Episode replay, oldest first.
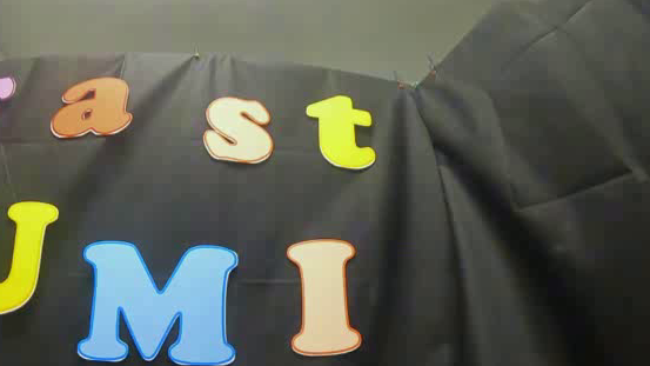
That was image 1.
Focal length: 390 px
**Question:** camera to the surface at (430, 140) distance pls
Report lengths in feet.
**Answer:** 3.9 feet

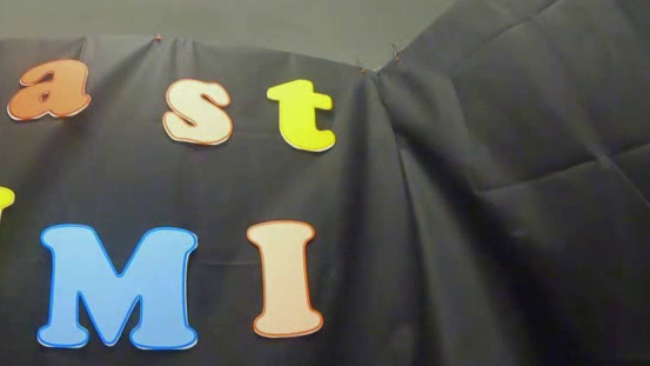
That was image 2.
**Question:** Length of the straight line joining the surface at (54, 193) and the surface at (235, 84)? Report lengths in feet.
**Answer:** 2.0 feet

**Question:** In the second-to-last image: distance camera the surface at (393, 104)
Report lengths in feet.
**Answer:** 4.2 feet

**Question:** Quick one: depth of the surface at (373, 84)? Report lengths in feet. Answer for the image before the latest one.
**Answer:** 4.3 feet

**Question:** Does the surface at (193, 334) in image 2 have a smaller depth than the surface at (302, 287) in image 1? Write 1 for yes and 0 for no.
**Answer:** 1

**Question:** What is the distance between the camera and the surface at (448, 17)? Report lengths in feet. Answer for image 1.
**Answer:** 7.1 feet

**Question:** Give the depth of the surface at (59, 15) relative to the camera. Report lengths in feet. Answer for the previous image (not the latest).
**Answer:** 6.0 feet

